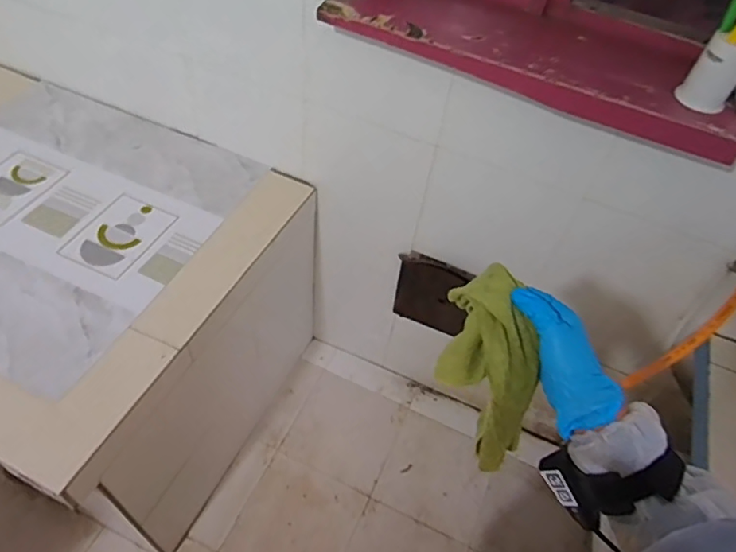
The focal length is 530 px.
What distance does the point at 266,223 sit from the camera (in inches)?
49.33

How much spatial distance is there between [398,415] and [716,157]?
1.211m

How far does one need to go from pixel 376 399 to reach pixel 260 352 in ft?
1.379

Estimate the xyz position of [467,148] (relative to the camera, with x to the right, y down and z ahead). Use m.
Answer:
(0.208, -0.268, 1.118)

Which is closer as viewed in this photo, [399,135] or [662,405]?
[399,135]

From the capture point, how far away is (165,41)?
122.6 centimetres

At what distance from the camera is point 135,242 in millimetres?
1152

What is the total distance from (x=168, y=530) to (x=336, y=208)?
954 mm

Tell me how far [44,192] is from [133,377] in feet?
1.829

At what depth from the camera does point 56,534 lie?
4.976 feet

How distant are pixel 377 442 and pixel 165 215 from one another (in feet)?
3.150

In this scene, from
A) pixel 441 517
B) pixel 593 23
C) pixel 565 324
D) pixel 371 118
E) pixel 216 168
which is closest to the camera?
pixel 565 324

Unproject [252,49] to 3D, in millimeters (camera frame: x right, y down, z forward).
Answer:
(-242, -475, 1119)

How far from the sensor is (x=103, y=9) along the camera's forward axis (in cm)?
125.0

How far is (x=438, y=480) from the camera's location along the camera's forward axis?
1642mm

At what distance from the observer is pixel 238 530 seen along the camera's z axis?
148.2cm

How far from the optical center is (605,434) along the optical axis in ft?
1.489

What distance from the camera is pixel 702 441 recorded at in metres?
1.086

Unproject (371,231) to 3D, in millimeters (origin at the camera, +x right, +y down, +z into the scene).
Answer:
(8, -118, 1396)

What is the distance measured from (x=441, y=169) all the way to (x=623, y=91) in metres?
0.406

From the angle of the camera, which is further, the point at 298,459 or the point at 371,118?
the point at 298,459

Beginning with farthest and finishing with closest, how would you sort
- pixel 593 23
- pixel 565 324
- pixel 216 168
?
pixel 216 168 → pixel 593 23 → pixel 565 324

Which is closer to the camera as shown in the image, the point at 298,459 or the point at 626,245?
the point at 626,245
